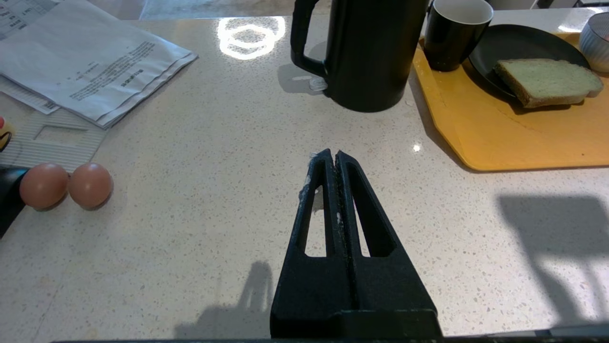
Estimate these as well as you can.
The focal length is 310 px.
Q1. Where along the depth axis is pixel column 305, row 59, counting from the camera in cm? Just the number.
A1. 45.3

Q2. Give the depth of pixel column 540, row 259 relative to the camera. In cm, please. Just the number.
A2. 36.5

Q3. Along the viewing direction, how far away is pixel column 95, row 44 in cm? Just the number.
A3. 58.2

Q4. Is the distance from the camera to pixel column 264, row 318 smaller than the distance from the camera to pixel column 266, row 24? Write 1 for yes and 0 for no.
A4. 1

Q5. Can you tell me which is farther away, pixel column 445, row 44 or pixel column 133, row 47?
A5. pixel column 133, row 47

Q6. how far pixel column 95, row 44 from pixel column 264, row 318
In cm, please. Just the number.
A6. 59.2

